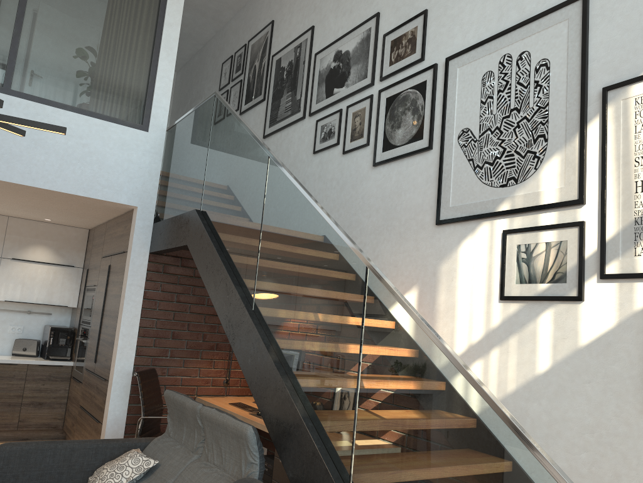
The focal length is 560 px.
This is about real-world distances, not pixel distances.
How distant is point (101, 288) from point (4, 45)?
240 cm

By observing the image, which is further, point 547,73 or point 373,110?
point 373,110

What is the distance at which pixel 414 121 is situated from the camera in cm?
408

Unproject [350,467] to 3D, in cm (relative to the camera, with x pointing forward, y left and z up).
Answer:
(229, -12, -93)

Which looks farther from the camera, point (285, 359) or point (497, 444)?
point (285, 359)

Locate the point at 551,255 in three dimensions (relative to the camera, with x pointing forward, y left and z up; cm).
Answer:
(297, -122, -7)

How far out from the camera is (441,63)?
3956 millimetres

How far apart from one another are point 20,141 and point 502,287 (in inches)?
153

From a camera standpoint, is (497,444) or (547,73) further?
(547,73)

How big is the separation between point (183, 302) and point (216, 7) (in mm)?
4393

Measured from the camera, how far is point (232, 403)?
15.9ft

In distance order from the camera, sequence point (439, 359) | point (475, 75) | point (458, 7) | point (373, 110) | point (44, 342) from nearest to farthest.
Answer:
point (439, 359), point (475, 75), point (458, 7), point (373, 110), point (44, 342)

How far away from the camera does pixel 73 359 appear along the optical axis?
20.7 ft

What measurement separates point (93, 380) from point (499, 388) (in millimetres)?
3910

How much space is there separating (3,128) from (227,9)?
19.0ft

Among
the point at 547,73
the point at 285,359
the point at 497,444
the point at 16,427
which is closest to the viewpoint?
the point at 497,444

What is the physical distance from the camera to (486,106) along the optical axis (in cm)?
351

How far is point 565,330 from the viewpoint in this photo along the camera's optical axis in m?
2.84

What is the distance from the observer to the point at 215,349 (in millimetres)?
5306

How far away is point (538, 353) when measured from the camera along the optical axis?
2.95 metres

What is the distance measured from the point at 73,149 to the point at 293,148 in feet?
6.67

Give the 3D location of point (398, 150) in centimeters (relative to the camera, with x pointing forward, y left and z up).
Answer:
(418, -58, 68)

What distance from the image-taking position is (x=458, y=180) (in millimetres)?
3616
